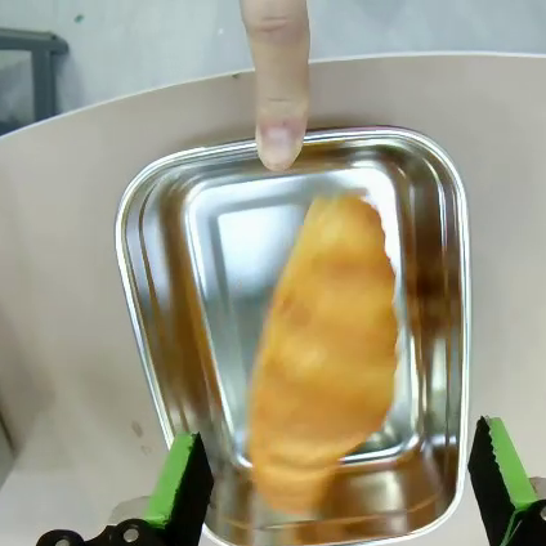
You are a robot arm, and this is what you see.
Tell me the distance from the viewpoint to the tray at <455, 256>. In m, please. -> roughly 0.167 metres
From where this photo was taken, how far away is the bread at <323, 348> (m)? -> roughly 0.167 metres
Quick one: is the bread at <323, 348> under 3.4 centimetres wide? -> no
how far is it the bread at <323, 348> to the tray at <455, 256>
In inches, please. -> roughly 2.3 inches
